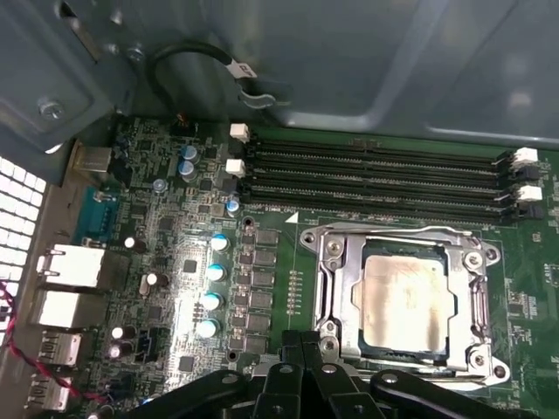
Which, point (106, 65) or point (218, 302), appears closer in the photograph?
point (106, 65)

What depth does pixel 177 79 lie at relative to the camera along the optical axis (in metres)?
0.163

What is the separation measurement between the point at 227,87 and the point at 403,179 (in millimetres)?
103

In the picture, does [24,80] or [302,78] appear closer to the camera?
[24,80]

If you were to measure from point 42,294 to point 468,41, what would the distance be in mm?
197

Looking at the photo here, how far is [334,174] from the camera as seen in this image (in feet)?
0.612

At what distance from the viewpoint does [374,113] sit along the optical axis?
181mm

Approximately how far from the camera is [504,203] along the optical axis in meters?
0.177

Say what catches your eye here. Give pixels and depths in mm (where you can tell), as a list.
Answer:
- thin silver wire locking lever [385,232]
- cpu cover [336,288]: 167 mm
- green motherboard [279,288]: 173 mm

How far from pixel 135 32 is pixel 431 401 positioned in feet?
0.540

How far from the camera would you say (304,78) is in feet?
0.532

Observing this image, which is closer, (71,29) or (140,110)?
(71,29)

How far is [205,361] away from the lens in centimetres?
16.4

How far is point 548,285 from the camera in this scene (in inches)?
6.81

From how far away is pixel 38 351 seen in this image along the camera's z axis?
0.488 ft

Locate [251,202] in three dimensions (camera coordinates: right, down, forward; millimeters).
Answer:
(-13, -5, 182)

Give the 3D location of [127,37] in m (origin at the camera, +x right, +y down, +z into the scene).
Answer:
(-0.061, -0.071, 0.139)

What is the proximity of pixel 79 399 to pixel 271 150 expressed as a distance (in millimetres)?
149
